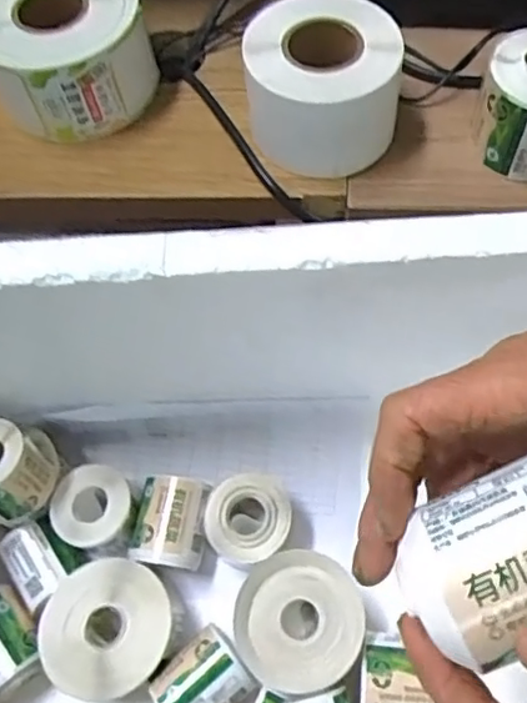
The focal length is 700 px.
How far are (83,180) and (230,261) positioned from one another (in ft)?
0.38

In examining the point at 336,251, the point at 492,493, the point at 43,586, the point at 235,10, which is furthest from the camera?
the point at 43,586

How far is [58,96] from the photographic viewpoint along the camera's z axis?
39.3 centimetres

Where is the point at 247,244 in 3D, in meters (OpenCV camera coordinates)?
(-0.008, -0.056, 0.362)

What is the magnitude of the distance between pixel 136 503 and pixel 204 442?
0.08m

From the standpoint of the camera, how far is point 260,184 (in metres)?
0.41

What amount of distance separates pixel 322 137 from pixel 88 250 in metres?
0.14

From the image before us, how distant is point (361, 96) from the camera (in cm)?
35.8

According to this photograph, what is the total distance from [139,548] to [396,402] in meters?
0.35

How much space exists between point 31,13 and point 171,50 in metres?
0.11

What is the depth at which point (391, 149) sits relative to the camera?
41.5 centimetres

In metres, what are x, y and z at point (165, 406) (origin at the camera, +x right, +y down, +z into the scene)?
(-0.075, 0.042, 0.549)

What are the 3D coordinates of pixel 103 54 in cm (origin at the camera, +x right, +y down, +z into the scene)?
(-8.9, -16.5, 38.2)

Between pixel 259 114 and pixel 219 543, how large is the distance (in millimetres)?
312

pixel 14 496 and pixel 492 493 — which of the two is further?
pixel 14 496

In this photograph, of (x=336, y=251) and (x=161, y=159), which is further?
(x=161, y=159)

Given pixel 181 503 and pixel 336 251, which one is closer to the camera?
pixel 336 251

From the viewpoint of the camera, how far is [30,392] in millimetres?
524

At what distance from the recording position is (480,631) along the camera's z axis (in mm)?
212

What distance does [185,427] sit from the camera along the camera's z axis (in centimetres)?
60.6

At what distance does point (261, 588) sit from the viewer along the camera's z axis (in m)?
0.52

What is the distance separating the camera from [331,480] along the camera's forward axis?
0.59 m

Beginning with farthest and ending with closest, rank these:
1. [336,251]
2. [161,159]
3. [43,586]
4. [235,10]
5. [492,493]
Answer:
[43,586] → [235,10] → [161,159] → [336,251] → [492,493]
